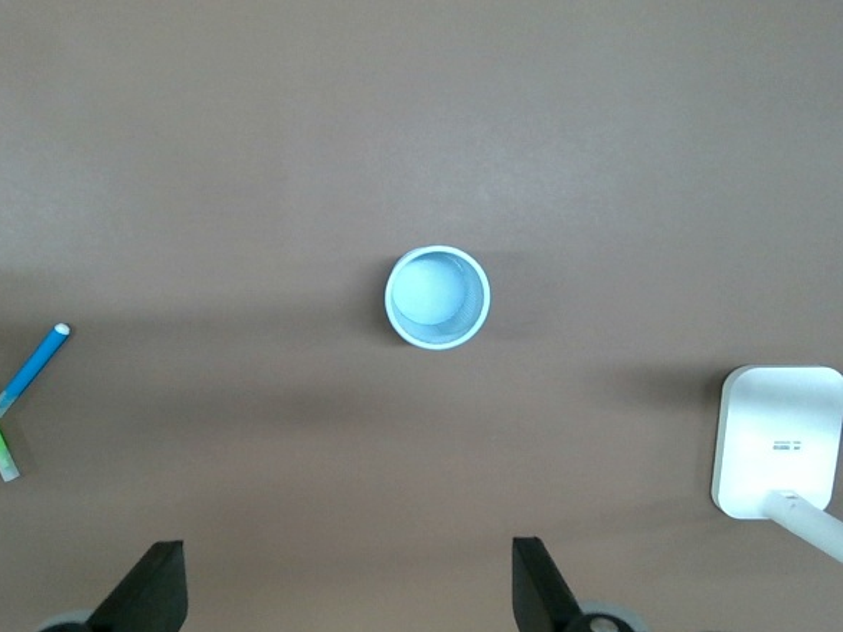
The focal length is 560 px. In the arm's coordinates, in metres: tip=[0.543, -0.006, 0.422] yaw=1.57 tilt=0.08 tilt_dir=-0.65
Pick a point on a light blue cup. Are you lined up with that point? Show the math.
Light blue cup: pixel (435, 298)
Spot straight below the gripper: (391, 331)
Gap right in the picture ~ 0.046 m
Gap up in the picture ~ 0.035 m
Picture right, in the arm's axes = (cos(yaw), sin(yaw)) = (cos(1.57), sin(1.57)) = (0.001, 1.000)
Picture up, in the arm's axes = (-sin(yaw), cos(yaw)) = (-1.000, 0.001)
Move = gap right * picture right + gap up * picture up = 0.046 * (0.001, 1.000) + 0.035 * (-1.000, 0.001) = (-0.035, 0.046) m
New position = tip + move = (0.543, -0.006) + (-0.035, 0.046) = (0.508, 0.040) m
Length of the move = sqrt((-0.035)**2 + 0.046**2) = 0.058 m
Lined up (within 0.02 m)? 0.058 >= 0.02, so no
